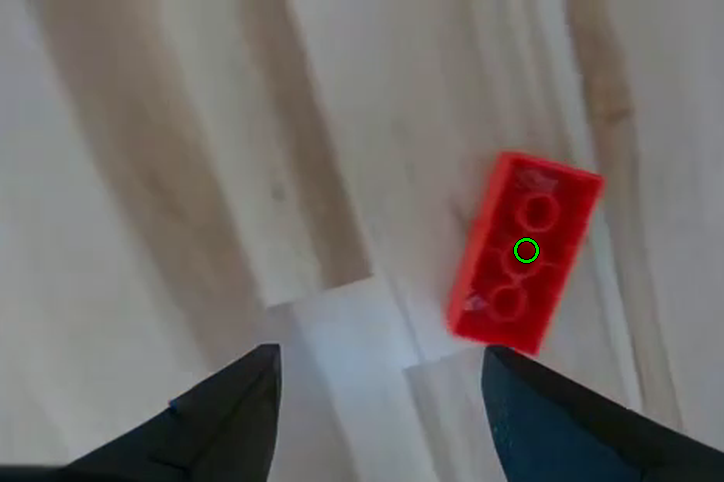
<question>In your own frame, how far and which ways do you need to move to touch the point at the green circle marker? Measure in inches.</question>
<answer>Right 2.0 inches / up 0.3 inches / forward 2.6 inches.</answer>
